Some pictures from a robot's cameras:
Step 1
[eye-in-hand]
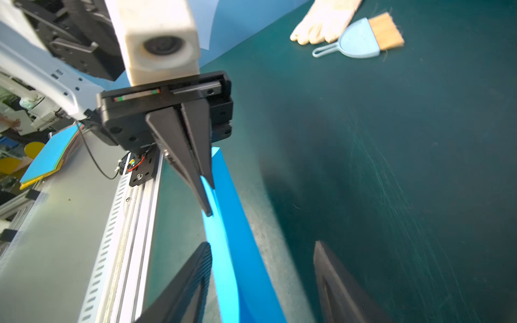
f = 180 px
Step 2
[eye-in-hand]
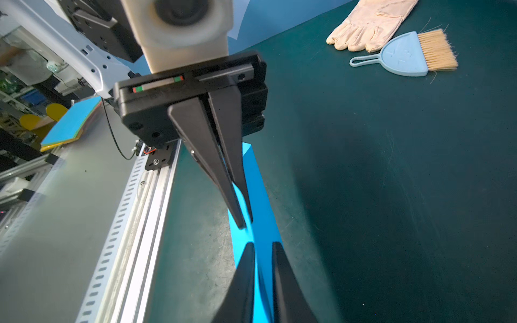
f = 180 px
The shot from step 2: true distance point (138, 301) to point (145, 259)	2.2in
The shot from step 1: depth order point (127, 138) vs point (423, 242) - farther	point (423, 242)
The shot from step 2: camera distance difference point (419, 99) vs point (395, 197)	2.6in
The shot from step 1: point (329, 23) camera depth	18.4in
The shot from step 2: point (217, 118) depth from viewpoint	4.5in
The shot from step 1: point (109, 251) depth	14.2in
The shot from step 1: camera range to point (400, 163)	9.4in
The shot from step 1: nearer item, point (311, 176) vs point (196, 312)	point (196, 312)
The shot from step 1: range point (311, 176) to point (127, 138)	9.2in
